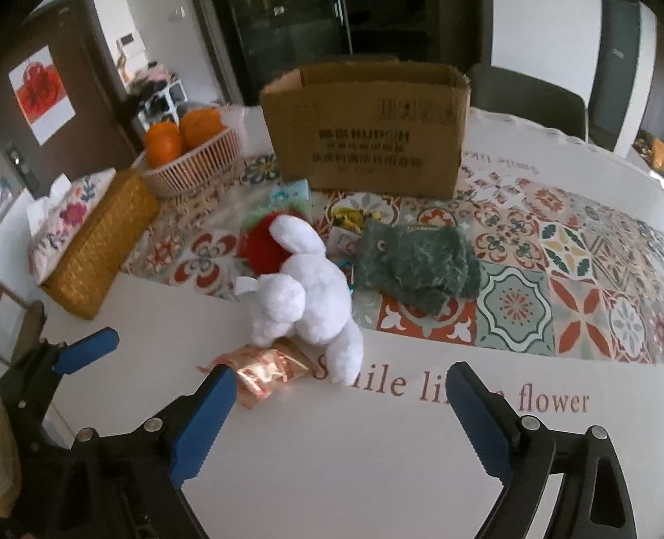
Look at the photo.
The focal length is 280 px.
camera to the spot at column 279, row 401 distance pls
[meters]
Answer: 0.22 m
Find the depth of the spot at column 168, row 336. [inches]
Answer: 11 in
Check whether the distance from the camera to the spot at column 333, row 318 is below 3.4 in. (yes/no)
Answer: no
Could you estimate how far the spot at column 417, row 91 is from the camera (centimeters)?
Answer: 22 cm
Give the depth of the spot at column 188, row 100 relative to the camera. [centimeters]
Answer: 149 cm
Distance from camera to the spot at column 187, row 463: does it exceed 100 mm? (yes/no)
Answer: no
